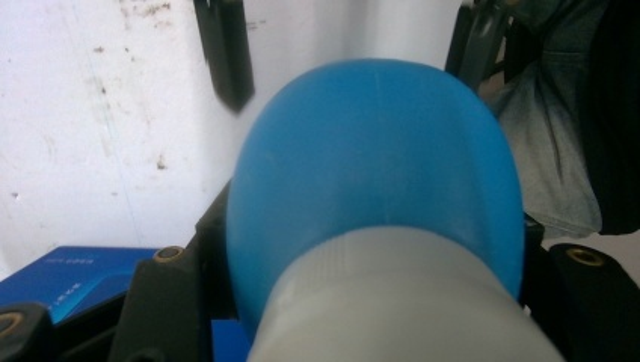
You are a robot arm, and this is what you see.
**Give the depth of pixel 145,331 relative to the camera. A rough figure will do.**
6 centimeters

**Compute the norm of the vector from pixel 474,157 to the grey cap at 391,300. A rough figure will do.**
5 centimeters

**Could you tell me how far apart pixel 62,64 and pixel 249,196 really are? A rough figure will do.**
28 centimeters

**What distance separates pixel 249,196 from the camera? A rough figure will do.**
8 centimeters

